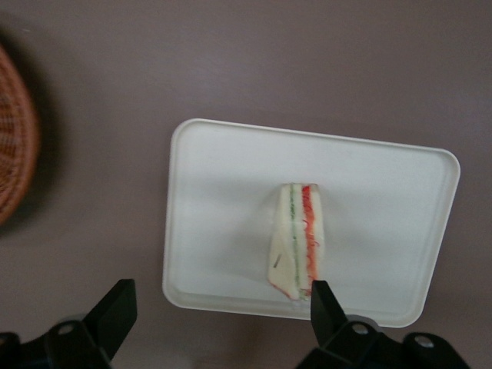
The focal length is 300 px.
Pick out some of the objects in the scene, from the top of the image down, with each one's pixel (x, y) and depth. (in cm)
1. brown wicker basket: [19, 134], 32.2 cm
2. white rectangular tray: [387, 207], 40.5 cm

